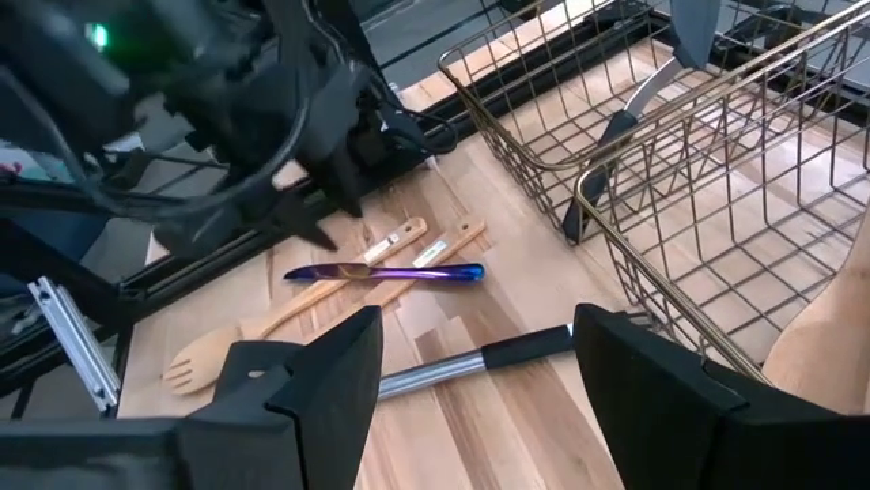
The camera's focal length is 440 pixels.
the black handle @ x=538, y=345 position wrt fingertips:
right 5.9 cm, down 12.3 cm, forward 17.5 cm
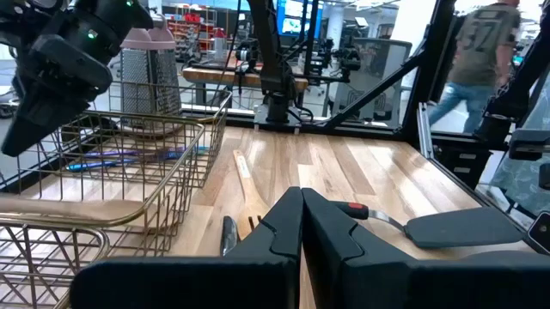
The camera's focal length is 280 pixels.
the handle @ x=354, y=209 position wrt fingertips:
right 9.7 cm, down 14.7 cm, forward 24.5 cm
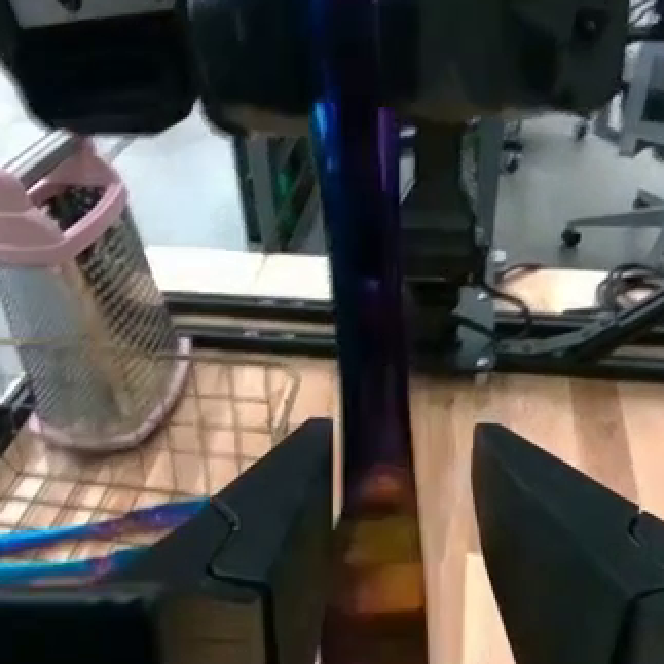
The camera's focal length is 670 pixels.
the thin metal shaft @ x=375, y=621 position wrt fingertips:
left 0.6 cm, down 1.6 cm, back 1.9 cm
